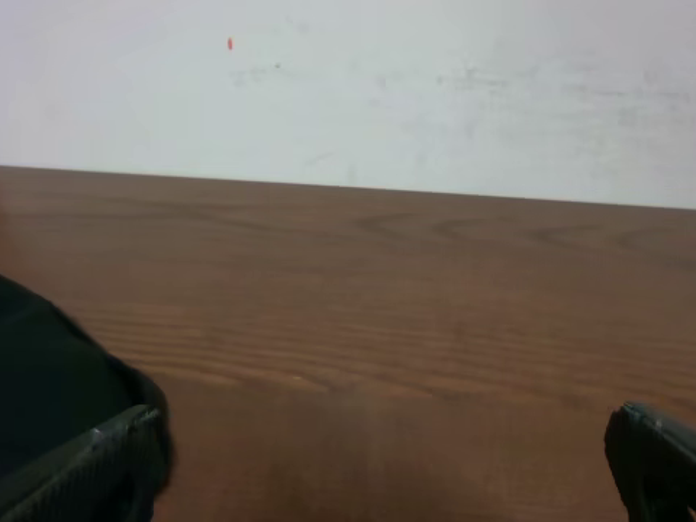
Give me the range from the camera to pixel (485, 126). Give it in centimetres.
=> 56 cm or so.
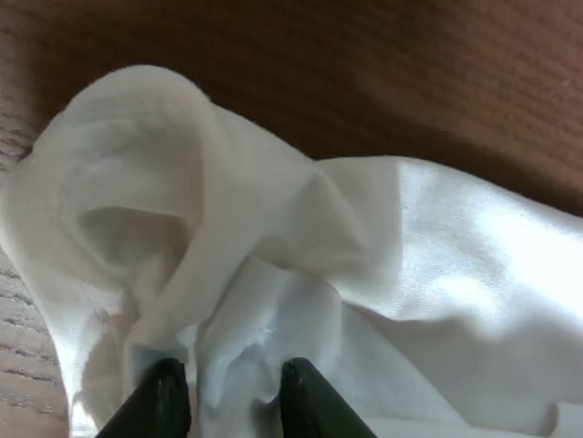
Give me the range from the camera to pixel (101, 394). Give it in centimetres.
=> 10 cm or so.
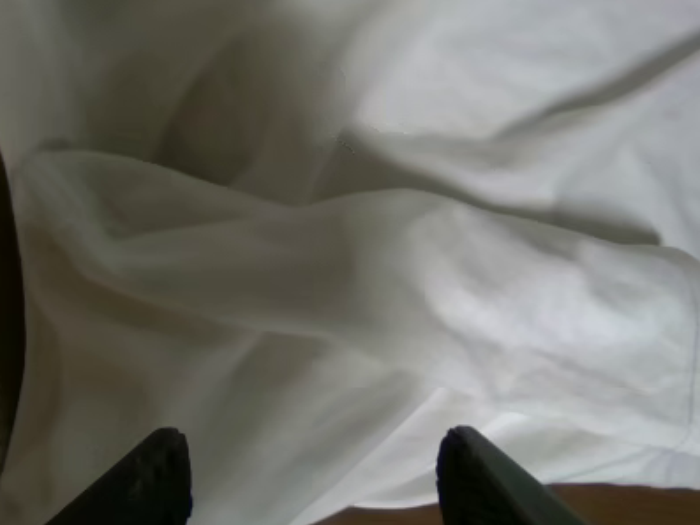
Give me the range from the camera to pixel (464, 476). Give it in centimetres.
=> 8 cm or so.
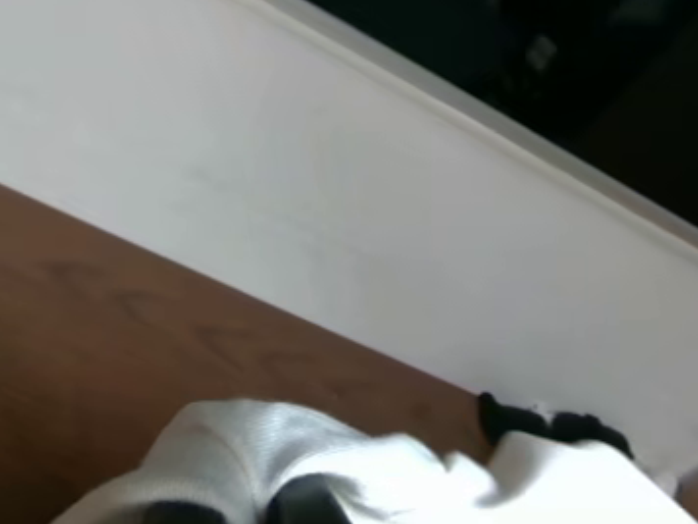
Give me the range from the camera to pixel (138, 297). Give it in centimetres.
=> 76 cm or so.
